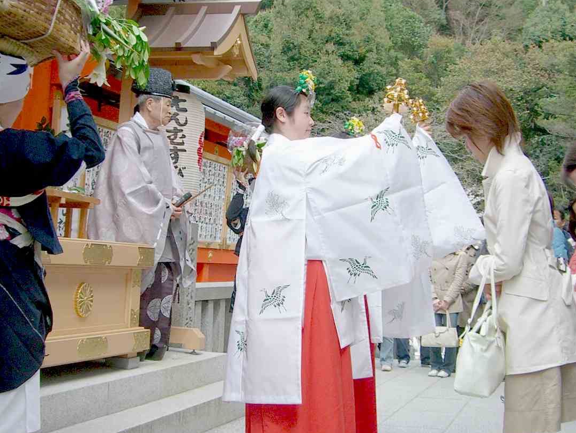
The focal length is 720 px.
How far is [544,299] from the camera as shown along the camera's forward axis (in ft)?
9.40

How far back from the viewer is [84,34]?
2.84 m

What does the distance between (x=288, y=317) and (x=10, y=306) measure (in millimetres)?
1409

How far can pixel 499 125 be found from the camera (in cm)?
302

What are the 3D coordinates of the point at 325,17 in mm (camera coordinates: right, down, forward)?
(1542, -8177, 29675)

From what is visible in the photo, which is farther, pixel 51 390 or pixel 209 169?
pixel 209 169

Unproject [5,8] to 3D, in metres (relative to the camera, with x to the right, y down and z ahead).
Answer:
(-0.95, -0.70, 2.44)

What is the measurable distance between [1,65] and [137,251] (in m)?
2.48

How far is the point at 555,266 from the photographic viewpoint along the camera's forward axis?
298 centimetres

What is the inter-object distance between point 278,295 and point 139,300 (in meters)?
1.87

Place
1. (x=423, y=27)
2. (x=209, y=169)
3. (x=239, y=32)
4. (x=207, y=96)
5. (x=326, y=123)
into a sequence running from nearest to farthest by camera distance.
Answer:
(x=239, y=32)
(x=207, y=96)
(x=209, y=169)
(x=326, y=123)
(x=423, y=27)

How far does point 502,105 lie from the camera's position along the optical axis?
3.04 m

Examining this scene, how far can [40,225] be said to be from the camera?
8.67 feet

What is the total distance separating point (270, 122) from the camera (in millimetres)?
4035

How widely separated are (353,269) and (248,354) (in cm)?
67

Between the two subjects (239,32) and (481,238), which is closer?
(481,238)

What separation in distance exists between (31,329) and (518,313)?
1850 mm

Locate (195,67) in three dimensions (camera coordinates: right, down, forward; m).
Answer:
(-0.97, -1.57, 7.63)

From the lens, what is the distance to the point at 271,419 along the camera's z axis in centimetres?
350

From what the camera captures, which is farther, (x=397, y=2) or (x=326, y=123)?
(x=397, y=2)

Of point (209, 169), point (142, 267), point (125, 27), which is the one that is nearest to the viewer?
point (125, 27)

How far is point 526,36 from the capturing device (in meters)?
36.7

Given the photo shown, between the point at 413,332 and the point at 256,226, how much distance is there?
115 centimetres
